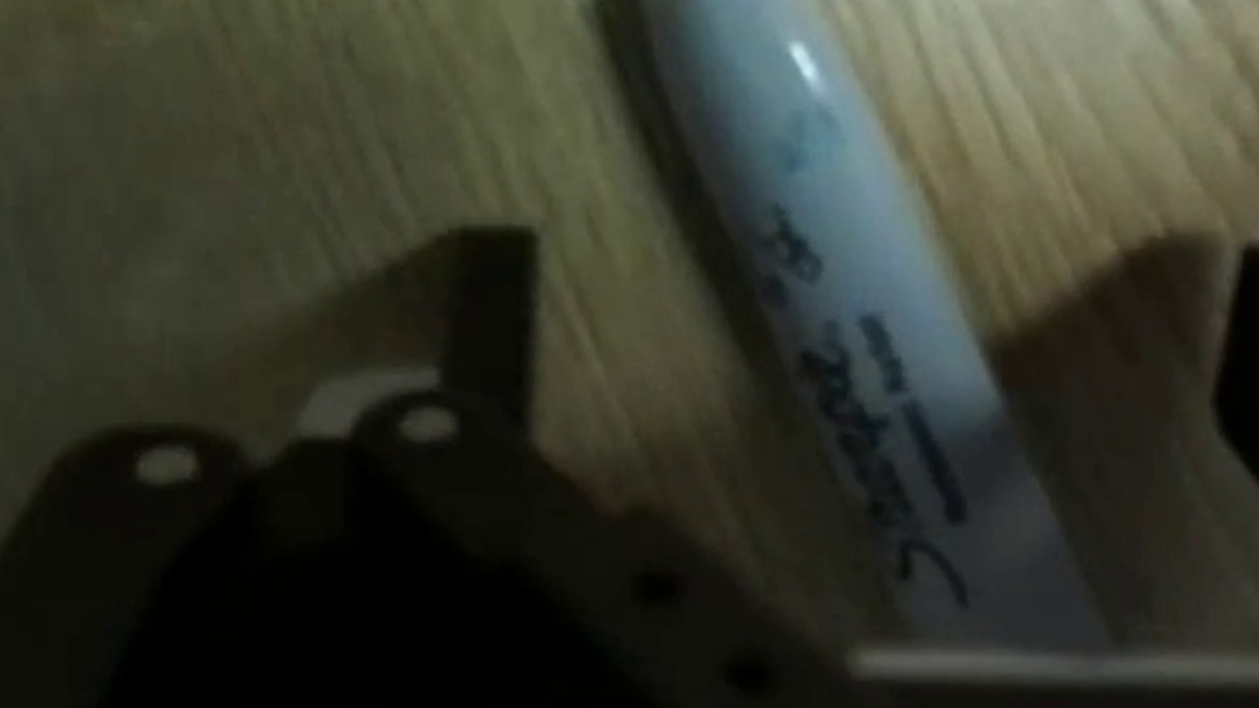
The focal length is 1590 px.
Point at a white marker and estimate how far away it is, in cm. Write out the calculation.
Location: (777, 122)
Opposite edges: (781, 353), (950, 277)
Size in pixels = sqrt((950 - 781)^2 + (353 - 277)^2) = 185 px
True size ≈ 2.0 cm
Depth = focal length * true size / size in pixels = 1590 * 2.0 / 185 = 17.2 cm
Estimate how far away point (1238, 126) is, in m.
0.18
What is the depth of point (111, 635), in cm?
9.5
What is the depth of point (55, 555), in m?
0.10
